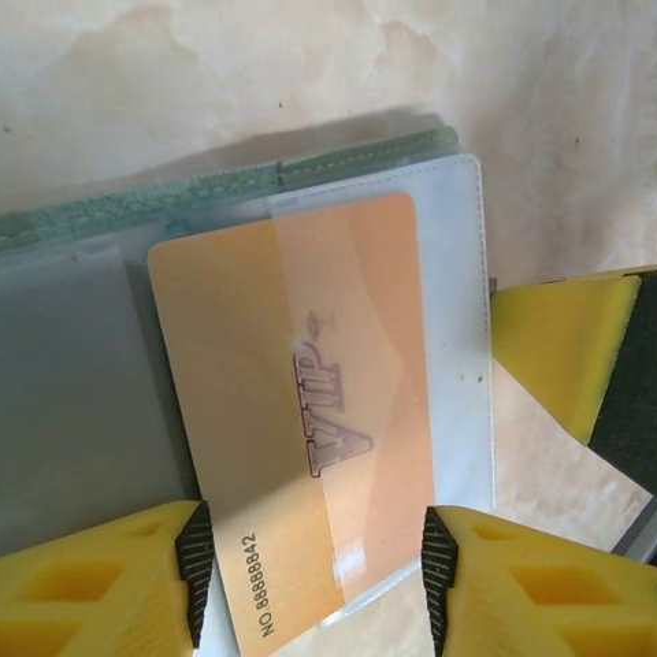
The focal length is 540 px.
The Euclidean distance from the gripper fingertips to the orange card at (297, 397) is 24mm.
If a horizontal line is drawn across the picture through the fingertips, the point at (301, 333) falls above it.
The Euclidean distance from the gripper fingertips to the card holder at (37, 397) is 51mm.
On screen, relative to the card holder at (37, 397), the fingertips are lower.
